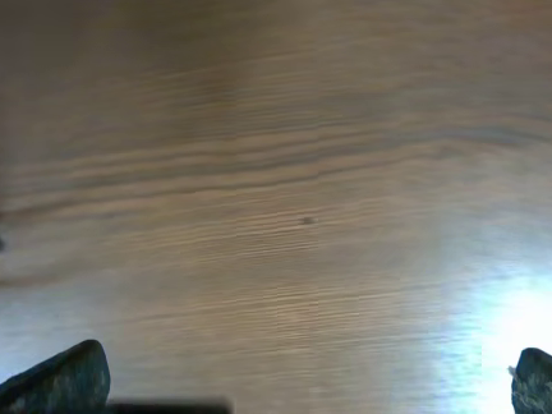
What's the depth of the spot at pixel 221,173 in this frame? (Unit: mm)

The range from the camera to the spot at pixel 221,173 is 245 millimetres.

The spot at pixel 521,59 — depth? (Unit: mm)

The camera sees the spot at pixel 521,59 at a depth of 211 millimetres.

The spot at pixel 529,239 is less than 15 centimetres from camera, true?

no

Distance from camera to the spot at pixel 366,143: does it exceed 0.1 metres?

yes

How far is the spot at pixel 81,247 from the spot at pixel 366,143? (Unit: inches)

The spot at pixel 81,247 and the spot at pixel 366,143 sit about 7.2 inches from each other.

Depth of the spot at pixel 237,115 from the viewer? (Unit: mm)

The distance between the lens and the spot at pixel 237,115 is 239 millimetres.

